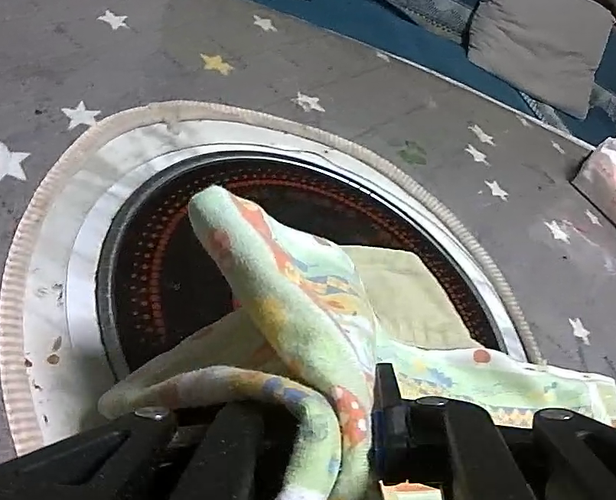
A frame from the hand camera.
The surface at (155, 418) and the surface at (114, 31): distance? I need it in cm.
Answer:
34.4 cm
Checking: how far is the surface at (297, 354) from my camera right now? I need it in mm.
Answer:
130 mm
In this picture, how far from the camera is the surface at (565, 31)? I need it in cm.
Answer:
185.3 cm
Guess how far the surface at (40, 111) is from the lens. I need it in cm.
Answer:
28.4 cm
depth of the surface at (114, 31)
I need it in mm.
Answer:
367 mm
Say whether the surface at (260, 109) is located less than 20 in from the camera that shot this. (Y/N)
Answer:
Y
